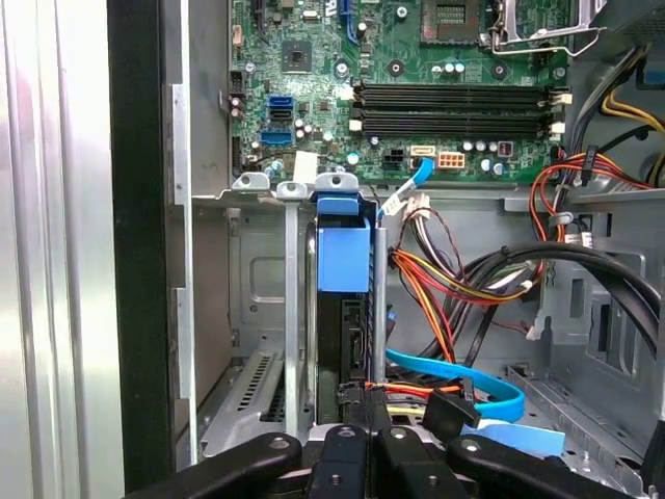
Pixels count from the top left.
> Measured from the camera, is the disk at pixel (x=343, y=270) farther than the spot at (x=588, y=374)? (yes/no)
no
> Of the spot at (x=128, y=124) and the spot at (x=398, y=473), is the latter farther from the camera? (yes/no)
no
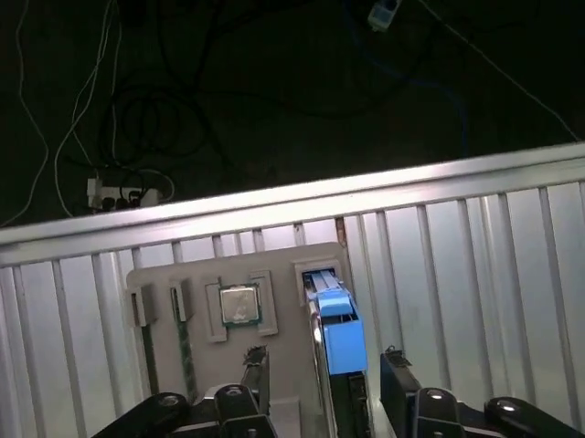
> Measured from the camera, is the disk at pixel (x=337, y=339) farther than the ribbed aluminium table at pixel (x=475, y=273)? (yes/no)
no
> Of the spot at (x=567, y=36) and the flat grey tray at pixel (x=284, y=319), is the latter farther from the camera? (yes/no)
no
